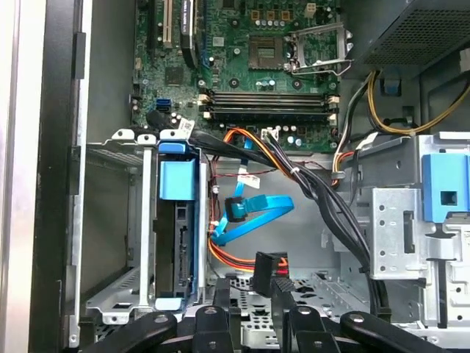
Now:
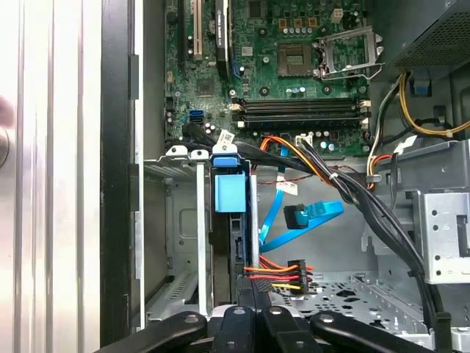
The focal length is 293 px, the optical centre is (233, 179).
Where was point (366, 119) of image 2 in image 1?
[334, 115]
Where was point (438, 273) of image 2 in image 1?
[382, 268]
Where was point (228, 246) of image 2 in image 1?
[172, 235]
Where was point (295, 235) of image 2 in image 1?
[250, 229]
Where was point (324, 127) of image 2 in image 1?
[292, 122]
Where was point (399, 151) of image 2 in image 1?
[360, 148]
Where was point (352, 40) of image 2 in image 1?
[325, 36]
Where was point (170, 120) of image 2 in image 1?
[135, 107]
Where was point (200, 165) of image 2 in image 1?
[147, 150]
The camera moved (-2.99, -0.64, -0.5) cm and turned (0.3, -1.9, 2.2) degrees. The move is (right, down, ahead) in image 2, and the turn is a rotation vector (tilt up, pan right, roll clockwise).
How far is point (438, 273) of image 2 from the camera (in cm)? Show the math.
Same point in image 1: (382, 268)
Lens distortion: small
With the camera's turn undone = (382, 268) rotated by (-0.3, 1.9, -2.2) degrees = (398, 265)
Disparity in x = 398 - 438 = -40 px
Pixels from centre = 398 - 233 = 165 px
Depth = (focal length × move right - pixels from centre × move ahead) / disparity = (293 × (-2.99) - 165 × (-0.5)) / (-40) = (-876.07 - (-82.5)) / (-40) = -793.57 / (-40) = 19.8 cm
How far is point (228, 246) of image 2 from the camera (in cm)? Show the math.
Same point in image 1: (172, 235)
Lens distortion: small
With the camera's turn undone = (172, 235) rotated by (-0.3, 1.9, -2.2) degrees = (184, 238)
Disparity in x = 184 - 228 = -44 px
Pixels from centre = 184 - 233 = -49 px
Depth = (focal length × move right - pixels from centre × move ahead) / disparity = (293 × (-2.99) - (-49) × (-0.5)) / (-44) = (-876.07 - 24.5) / (-44) = -900.57 / (-44) = 20.5 cm
